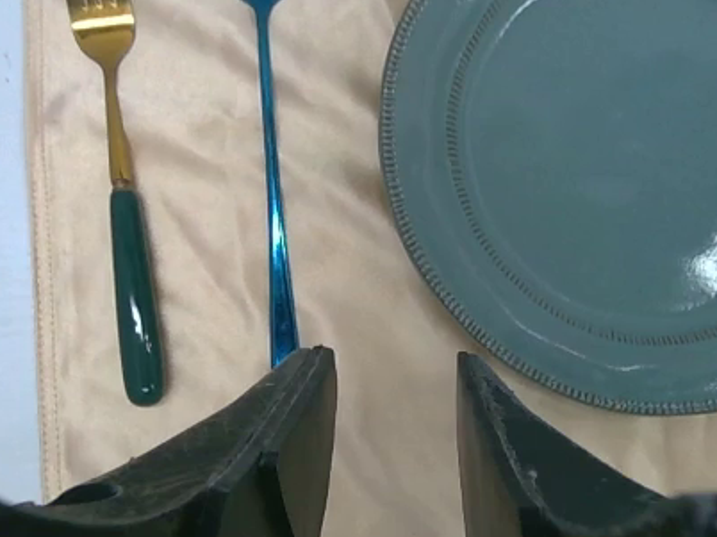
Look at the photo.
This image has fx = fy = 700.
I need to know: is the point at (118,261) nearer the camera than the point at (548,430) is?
no
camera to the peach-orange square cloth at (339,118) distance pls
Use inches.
11.1 inches
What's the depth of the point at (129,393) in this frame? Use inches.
10.3 inches
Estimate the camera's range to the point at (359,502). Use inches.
10.5 inches
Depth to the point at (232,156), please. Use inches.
11.0 inches
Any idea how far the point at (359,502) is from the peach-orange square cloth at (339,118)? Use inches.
5.9 inches
